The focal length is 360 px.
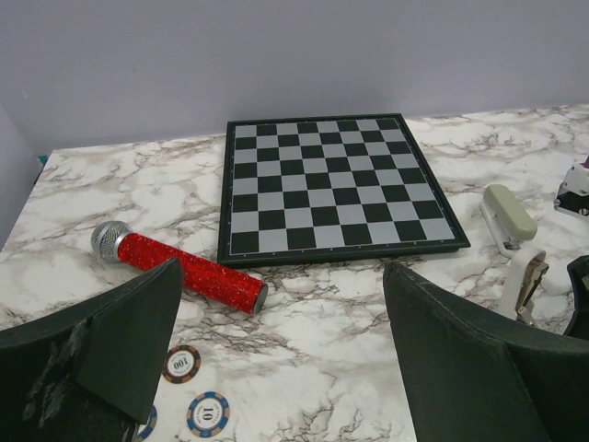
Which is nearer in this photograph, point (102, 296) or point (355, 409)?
point (102, 296)

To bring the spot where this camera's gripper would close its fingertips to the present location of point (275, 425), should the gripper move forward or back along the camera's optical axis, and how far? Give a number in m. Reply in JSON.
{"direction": "forward", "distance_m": 0.183}

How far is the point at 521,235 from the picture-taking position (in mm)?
432

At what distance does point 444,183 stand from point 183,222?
1.306 feet

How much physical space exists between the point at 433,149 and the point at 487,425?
1.989 feet

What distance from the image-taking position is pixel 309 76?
611mm

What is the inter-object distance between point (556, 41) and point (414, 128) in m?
0.28

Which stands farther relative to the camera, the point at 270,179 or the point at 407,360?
the point at 270,179

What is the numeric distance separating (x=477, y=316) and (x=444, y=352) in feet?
0.04

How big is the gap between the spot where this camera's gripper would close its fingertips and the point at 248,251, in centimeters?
30.2

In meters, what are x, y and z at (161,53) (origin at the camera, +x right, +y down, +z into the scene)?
(-0.209, -0.265, 0.552)

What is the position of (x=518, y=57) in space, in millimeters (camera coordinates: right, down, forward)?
(397, -300, 638)

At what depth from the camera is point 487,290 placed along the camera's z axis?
429 mm

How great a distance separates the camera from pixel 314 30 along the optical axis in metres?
0.56

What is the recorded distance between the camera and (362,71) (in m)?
0.62

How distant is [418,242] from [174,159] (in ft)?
1.35

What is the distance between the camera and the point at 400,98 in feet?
2.17

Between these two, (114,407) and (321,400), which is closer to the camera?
(114,407)

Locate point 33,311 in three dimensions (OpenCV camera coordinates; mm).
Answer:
(-305, 100, 413)

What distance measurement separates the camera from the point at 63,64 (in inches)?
21.40

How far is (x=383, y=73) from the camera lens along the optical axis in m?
0.62

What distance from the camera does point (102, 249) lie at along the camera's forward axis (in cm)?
43.1

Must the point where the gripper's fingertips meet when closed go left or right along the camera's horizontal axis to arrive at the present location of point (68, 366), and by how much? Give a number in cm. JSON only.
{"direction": "left", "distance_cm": 4.2}

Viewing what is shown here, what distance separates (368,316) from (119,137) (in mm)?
527

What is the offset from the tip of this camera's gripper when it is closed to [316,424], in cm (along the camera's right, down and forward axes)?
(2.4, 16.7, 18.4)

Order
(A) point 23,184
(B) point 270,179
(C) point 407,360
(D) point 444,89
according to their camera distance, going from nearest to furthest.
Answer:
(C) point 407,360 → (B) point 270,179 → (A) point 23,184 → (D) point 444,89

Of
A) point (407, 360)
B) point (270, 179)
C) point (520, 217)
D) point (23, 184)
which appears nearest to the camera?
point (407, 360)
